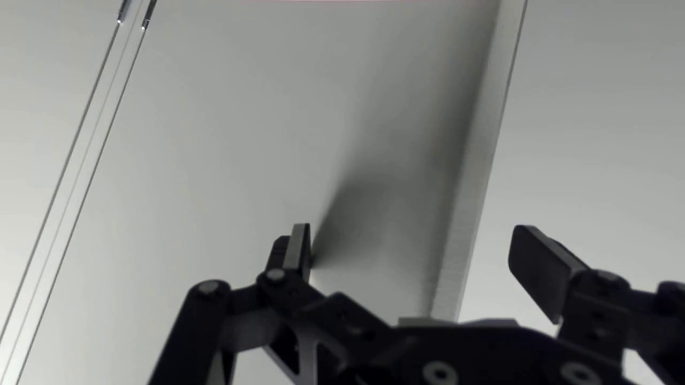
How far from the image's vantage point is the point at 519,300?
0.645 m

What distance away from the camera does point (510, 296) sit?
645 millimetres

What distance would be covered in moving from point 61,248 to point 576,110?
2.962 feet

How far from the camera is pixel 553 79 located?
0.681 meters

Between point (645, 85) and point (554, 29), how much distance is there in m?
0.203

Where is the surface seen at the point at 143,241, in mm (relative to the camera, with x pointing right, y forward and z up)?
(-295, 559, -76)

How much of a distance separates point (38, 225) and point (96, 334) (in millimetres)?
193

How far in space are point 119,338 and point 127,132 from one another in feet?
1.027

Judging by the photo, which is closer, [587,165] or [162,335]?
[162,335]

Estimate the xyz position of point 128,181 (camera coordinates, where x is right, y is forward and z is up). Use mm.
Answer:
(-326, 572, 17)

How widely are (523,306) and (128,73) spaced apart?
781 millimetres

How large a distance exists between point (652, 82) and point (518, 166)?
12.50 inches

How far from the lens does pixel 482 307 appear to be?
64.2cm

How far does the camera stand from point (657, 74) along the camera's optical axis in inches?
27.46

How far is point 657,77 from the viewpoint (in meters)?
0.697

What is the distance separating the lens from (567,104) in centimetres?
67.9

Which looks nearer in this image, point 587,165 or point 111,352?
point 111,352

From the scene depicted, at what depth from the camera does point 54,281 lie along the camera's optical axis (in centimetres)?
55.5

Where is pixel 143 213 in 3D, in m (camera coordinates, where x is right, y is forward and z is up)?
(-0.297, 0.564, -0.032)

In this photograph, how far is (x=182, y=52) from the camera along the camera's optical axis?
1.931 feet

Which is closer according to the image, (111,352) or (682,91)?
(111,352)
